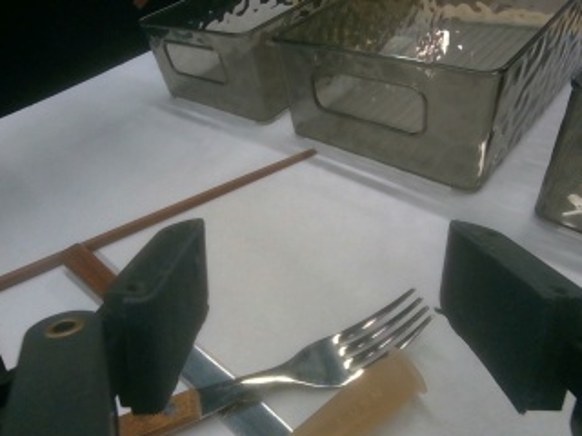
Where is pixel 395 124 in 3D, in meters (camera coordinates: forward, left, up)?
(0.242, -0.064, 0.057)

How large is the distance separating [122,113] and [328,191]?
0.858 feet

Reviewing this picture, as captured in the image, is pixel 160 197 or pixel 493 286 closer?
pixel 493 286

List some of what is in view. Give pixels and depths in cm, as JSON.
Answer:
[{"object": "fork", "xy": [331, 356], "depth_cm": 17.7}]

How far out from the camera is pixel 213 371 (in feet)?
0.603

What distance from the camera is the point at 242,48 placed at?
0.965ft

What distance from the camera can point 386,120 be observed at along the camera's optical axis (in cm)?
24.4

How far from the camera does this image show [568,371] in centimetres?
6.7

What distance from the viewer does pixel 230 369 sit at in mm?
183

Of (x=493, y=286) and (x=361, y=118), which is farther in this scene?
(x=361, y=118)

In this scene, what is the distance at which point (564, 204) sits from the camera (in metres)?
0.196

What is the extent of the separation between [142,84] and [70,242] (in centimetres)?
25.0

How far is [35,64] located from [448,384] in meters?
0.745

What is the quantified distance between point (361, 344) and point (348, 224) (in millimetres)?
79

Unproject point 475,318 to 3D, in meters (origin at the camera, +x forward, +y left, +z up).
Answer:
(0.086, -0.040, -0.022)

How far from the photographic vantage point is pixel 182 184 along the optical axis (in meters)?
0.297

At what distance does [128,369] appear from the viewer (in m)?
0.066

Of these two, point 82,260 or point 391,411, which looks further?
point 82,260
